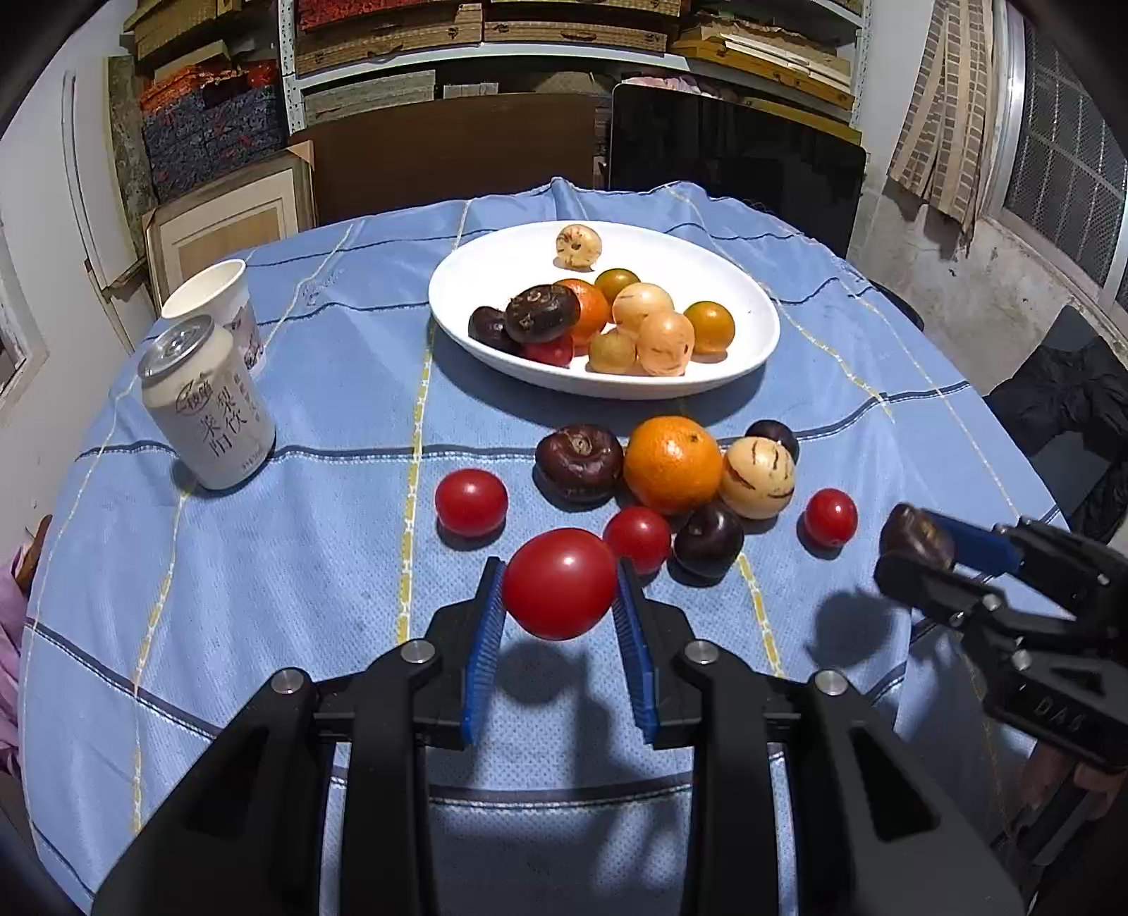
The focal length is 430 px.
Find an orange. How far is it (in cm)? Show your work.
Location: (671, 462)
Opposite edges: (673, 416), (673, 513)
Size in the image = 513 − 416 = 97 px
True size ≈ 4.3 cm
Distance = focal length × true size / size in the image = 430 × 4.3 / 97 = 19.1 cm
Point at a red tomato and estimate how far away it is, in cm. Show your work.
Location: (558, 586)
Opposite edges: (520, 623), (602, 541)
Size in the image = √((602 − 520)² + (623 − 541)²) = 116 px
True size ≈ 3.0 cm
Distance = focal length × true size / size in the image = 430 × 3.0 / 116 = 11.1 cm
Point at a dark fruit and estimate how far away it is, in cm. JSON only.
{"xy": [706, 545], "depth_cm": 17.0}
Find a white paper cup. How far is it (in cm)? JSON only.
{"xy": [217, 291], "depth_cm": 20.2}
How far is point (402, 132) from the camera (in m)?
0.89
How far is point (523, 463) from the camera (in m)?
0.22
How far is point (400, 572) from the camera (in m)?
0.18
